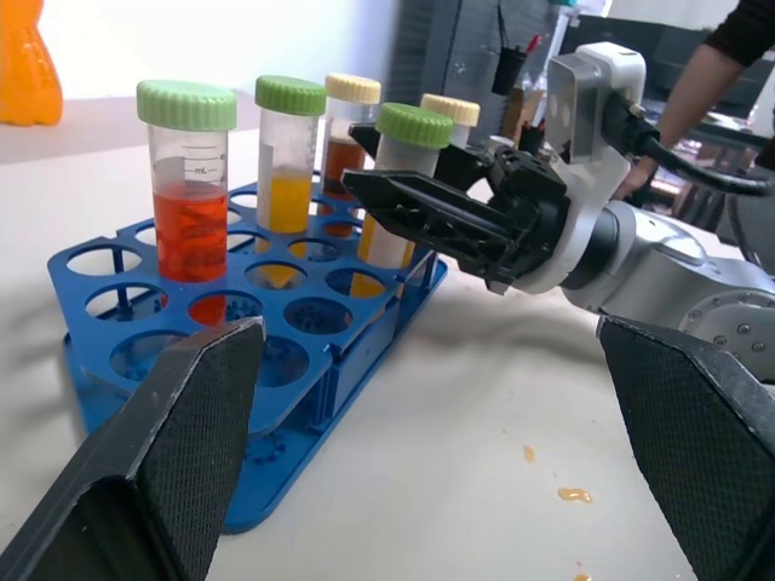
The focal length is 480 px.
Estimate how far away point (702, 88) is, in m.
0.852
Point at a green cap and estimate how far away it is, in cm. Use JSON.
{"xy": [182, 105], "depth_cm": 16.1}
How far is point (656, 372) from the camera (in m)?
0.080
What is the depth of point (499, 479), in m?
0.193
